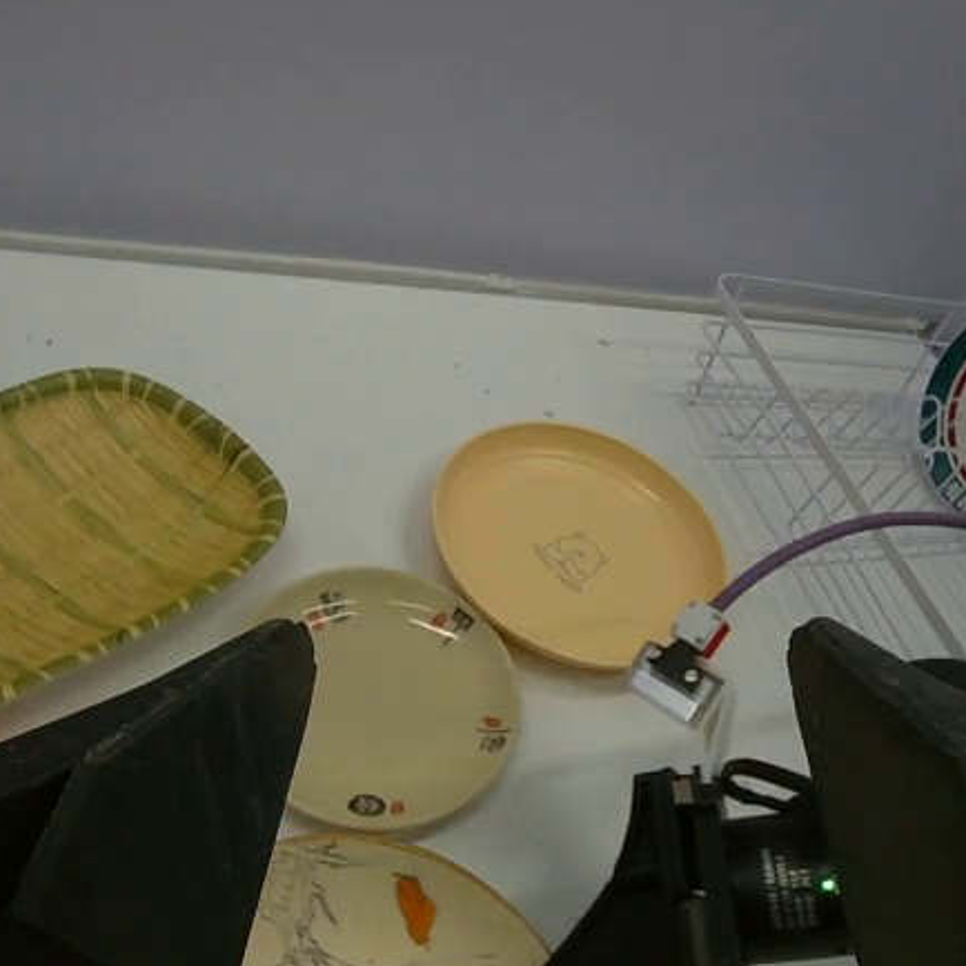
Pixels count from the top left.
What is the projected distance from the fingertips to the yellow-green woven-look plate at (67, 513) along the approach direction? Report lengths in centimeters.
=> 21 cm.
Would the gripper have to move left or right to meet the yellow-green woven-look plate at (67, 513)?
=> Left.
